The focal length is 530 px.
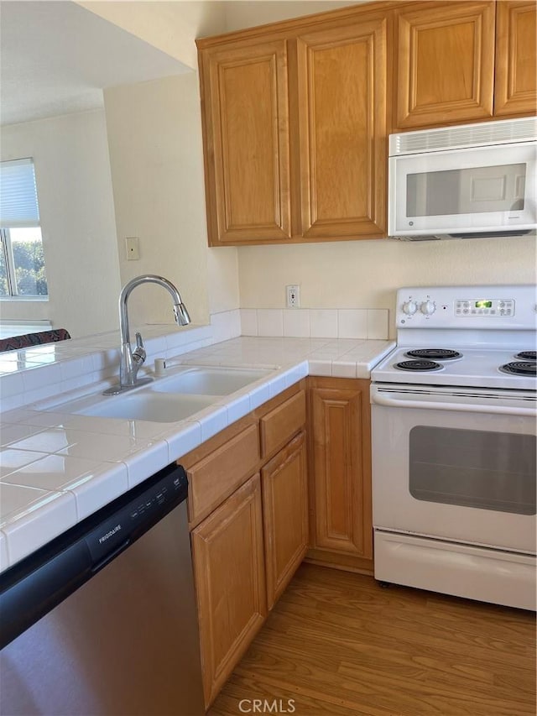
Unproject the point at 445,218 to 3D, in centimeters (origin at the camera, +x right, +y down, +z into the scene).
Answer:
(66, -52, 197)

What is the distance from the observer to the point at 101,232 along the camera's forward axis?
125 inches

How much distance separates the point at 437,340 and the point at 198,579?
4.83 feet

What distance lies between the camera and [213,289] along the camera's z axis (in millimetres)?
2506

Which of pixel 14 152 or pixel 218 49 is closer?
pixel 218 49

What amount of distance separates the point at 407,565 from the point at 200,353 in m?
1.19

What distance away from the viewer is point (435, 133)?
6.34ft

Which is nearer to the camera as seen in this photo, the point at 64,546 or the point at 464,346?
the point at 64,546

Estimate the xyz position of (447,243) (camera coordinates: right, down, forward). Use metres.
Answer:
(0.78, -0.50, 2.30)

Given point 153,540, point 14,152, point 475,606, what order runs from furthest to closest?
point 14,152 > point 475,606 > point 153,540

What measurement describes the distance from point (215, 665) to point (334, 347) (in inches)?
51.5

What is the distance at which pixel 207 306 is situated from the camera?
2.49 m

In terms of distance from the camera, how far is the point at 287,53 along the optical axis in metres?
2.16

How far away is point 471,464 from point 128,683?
129cm

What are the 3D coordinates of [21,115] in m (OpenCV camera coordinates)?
(-1.42, -1.40, 3.03)

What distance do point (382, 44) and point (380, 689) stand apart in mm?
2243

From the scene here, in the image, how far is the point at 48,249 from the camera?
339 cm

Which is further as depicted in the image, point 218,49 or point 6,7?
point 218,49

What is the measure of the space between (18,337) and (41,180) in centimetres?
127

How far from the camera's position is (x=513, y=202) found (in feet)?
6.15

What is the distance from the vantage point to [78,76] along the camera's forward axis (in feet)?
7.52

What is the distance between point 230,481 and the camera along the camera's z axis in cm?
151

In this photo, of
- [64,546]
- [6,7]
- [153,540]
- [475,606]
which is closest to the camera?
[64,546]
